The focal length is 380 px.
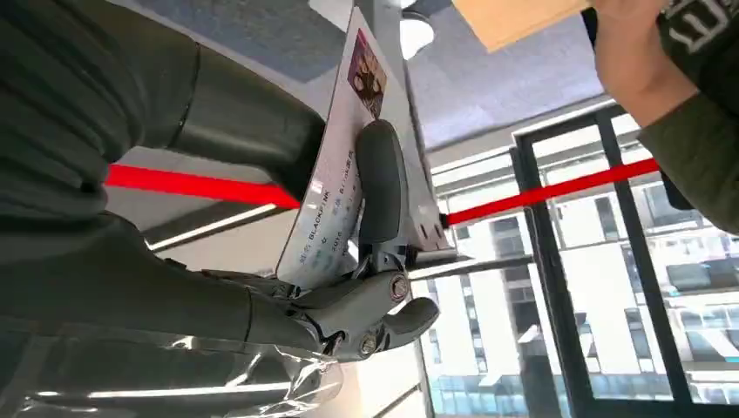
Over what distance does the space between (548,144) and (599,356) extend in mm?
1643

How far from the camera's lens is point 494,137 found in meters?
2.83

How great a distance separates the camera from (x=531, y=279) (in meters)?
3.07

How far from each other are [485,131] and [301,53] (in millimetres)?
1674

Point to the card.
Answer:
(335,174)

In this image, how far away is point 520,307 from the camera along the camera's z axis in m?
3.11

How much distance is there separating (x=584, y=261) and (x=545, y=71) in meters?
1.54

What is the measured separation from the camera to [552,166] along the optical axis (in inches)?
115.24

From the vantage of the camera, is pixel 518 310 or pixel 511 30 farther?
pixel 518 310

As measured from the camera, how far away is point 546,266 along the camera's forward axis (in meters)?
2.88

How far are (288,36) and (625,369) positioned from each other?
10.121ft

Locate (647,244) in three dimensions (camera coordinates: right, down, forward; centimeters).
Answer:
(196.3, 23.3, 264.7)

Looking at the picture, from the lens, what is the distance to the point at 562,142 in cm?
286.4

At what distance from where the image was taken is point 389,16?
4.156 ft

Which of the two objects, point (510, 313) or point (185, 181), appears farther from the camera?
point (510, 313)

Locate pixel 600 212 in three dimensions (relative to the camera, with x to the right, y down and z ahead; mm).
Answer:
(1728, 11, 2804)

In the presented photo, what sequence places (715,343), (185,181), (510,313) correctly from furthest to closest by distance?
(510,313) → (715,343) → (185,181)

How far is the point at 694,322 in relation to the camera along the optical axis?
251.7 centimetres
